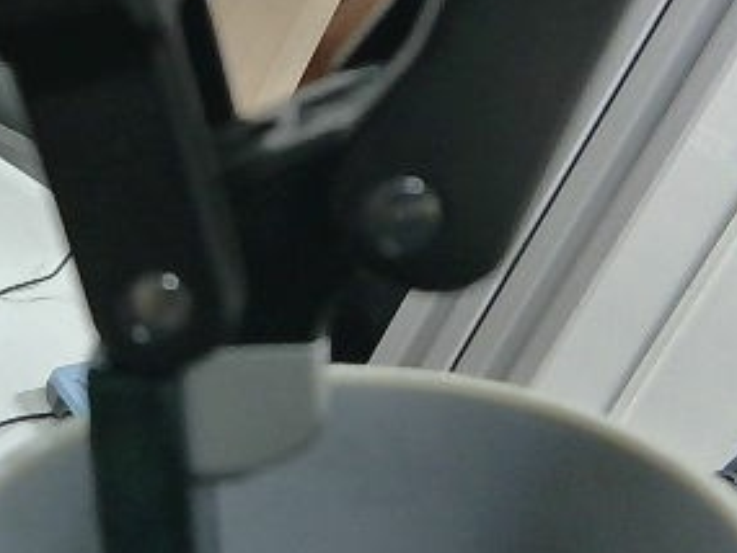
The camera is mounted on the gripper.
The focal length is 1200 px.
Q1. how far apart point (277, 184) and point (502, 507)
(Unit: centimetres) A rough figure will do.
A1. 7

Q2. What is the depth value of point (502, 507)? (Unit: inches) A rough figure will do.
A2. 6

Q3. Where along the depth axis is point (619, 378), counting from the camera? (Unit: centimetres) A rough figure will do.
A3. 241

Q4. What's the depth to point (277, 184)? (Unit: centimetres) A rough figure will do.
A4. 8

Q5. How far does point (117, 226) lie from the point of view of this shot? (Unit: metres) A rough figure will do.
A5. 0.08

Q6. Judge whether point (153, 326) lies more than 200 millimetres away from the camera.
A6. no

